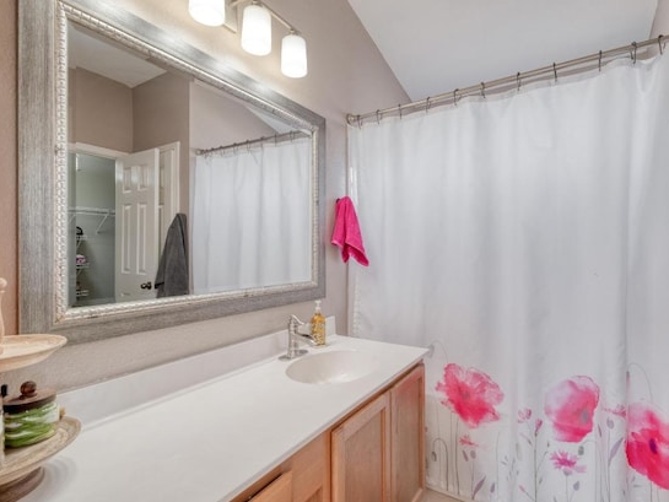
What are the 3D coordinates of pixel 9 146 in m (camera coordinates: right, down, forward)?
(-0.76, -0.24, 0.86)

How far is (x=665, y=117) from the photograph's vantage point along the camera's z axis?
1.23 m

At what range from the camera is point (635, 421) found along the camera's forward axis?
1315mm

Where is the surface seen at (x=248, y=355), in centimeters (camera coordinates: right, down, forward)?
(-33, 41, 140)

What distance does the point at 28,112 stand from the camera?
88cm

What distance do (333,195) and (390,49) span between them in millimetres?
1138

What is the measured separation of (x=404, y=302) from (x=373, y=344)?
0.31 meters

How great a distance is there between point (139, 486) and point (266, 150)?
1308 millimetres

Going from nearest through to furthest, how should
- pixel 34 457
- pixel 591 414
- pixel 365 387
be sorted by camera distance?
pixel 34 457 → pixel 365 387 → pixel 591 414

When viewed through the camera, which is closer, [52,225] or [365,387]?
[52,225]

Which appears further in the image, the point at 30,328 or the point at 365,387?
the point at 365,387

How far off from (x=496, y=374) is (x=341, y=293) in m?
0.88

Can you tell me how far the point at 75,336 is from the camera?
0.95m

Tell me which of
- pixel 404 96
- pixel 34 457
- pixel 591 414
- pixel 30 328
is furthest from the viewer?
pixel 404 96

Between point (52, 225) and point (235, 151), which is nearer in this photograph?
point (52, 225)

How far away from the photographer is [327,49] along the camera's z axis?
187cm

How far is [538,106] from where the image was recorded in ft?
4.91

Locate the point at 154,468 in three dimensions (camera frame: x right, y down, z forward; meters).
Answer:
(-0.38, 0.46, 0.77)

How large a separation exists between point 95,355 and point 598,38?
285 cm

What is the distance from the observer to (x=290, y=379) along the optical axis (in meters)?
1.28

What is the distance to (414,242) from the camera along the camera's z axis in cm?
184

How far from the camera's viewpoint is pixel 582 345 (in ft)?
4.63

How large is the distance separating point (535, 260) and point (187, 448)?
146cm
